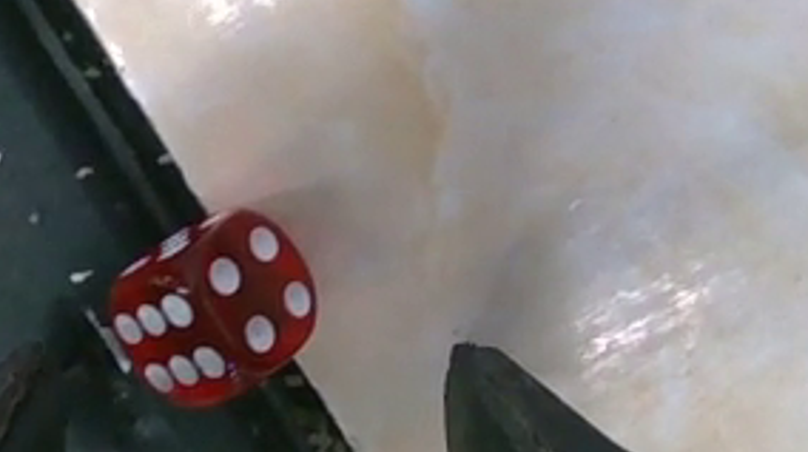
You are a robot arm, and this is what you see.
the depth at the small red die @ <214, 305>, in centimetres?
13.6 cm or so.
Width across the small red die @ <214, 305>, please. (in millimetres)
I'd say 23 mm.
